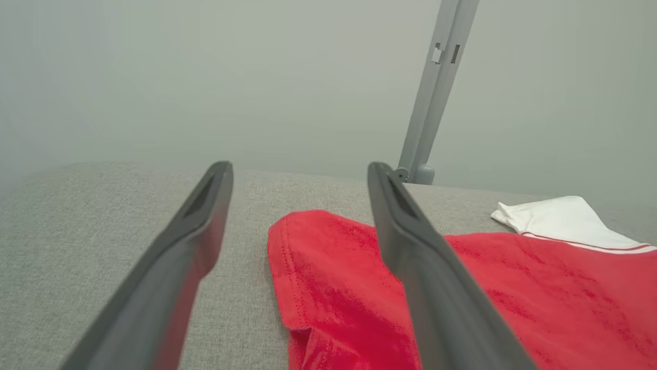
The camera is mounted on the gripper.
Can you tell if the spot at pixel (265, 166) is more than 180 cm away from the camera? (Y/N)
N
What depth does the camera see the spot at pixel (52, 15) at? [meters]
That's 0.542 m.
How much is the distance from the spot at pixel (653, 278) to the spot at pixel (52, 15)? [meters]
Best guess: 0.920 m.
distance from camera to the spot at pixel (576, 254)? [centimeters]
Estimated at 31.5 cm.
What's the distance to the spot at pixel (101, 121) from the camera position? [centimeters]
The depth is 65.7 cm.
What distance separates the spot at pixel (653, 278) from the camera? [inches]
Estimated at 13.5 in.
